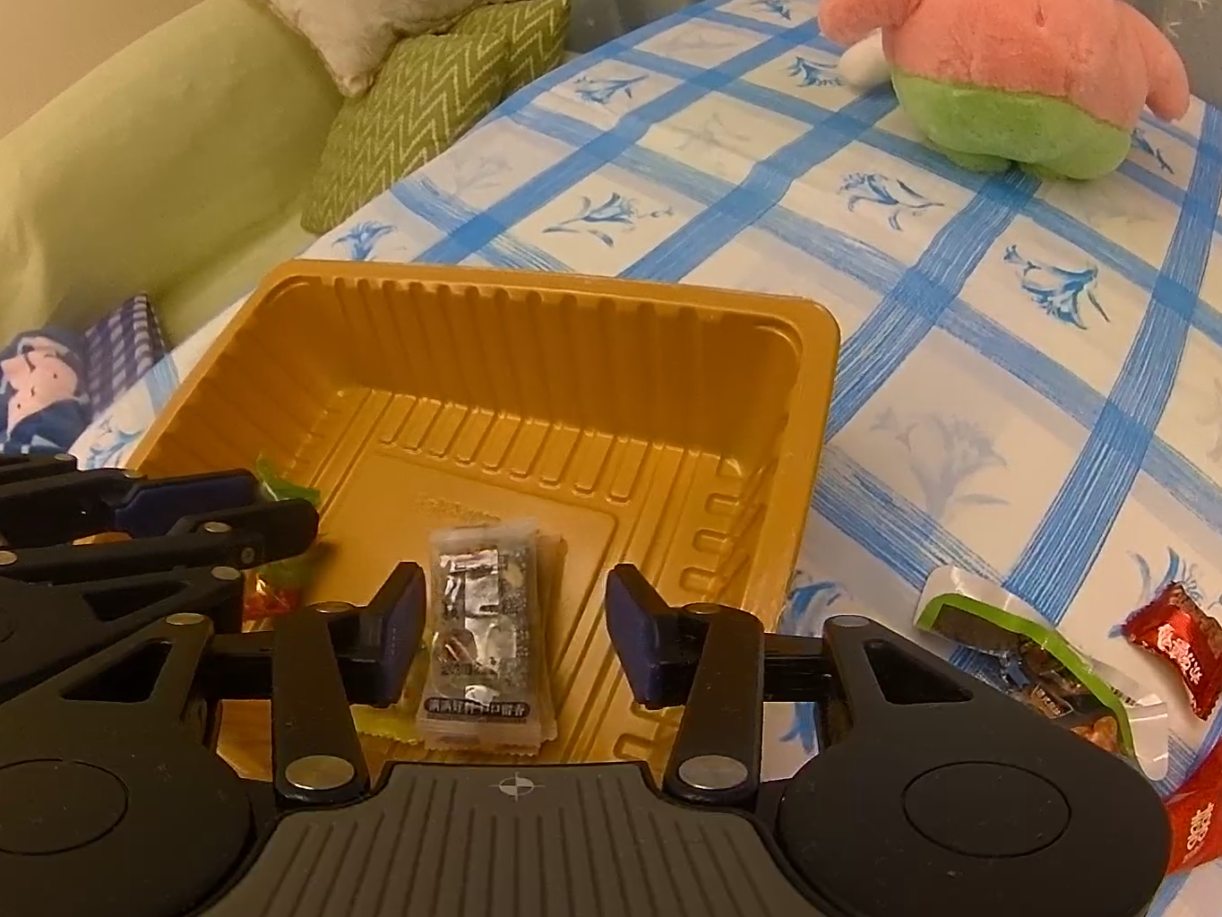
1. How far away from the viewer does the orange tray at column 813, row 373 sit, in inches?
approx. 7.6 inches
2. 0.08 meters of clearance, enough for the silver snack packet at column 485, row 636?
yes
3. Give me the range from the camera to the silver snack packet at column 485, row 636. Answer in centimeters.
approx. 22.2 centimeters
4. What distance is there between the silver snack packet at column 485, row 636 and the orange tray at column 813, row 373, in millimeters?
approx. 139 millimeters
